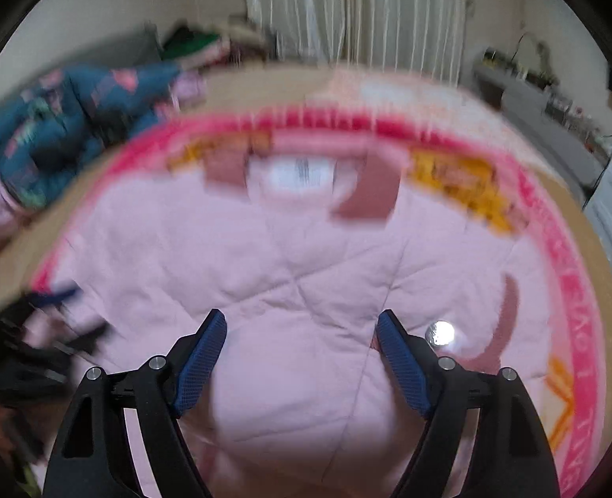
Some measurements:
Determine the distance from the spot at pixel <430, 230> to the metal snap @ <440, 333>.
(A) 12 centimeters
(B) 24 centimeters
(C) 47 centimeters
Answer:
A
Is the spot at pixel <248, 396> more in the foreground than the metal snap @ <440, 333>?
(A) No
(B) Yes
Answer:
B
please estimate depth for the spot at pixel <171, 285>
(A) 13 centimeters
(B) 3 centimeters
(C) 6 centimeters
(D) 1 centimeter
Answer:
A
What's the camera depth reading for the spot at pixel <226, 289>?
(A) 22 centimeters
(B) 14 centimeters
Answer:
B
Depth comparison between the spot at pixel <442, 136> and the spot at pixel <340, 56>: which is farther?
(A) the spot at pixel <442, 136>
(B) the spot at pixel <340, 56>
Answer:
B
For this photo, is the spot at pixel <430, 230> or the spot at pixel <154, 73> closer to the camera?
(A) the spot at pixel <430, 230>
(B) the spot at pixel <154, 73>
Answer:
A
